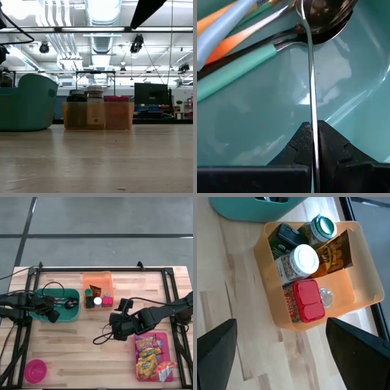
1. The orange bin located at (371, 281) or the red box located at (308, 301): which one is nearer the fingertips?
The red box
